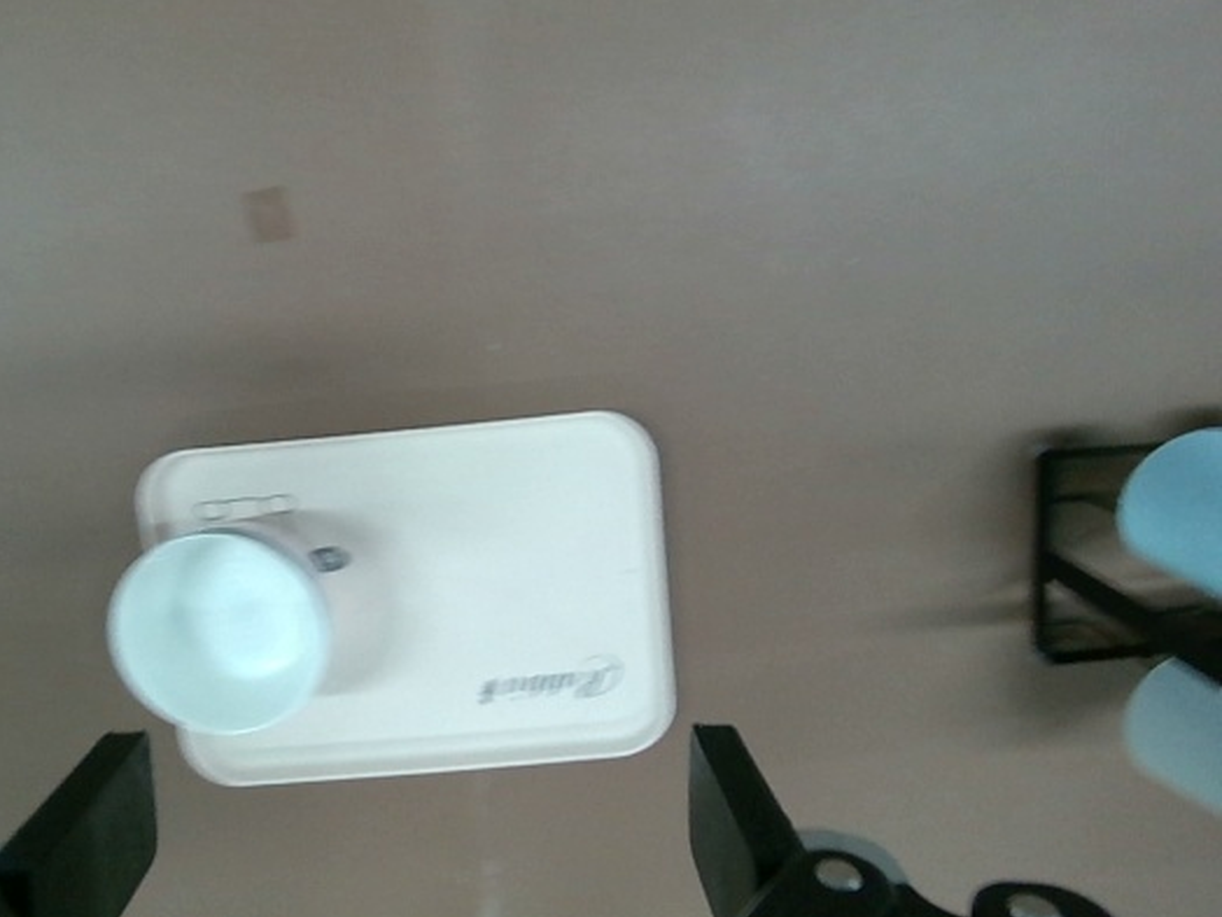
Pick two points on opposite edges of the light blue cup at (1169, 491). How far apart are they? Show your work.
Actual size ≈ 6.5 cm
Opposite edges: (1169, 442), (1169, 572)
Size in pixels = 572 - 442 = 130 px
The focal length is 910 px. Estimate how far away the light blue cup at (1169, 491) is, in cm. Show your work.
Depth = focal length × actual size / size in pixels = 910 × 6.5 / 130 = 45.5 cm
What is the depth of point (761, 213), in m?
0.51
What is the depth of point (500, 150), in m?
0.50
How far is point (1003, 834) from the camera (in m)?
0.57
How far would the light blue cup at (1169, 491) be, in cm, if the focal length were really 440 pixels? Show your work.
Depth = focal length × actual size / size in pixels = 440 × 6.5 / 130 = 22.0 cm
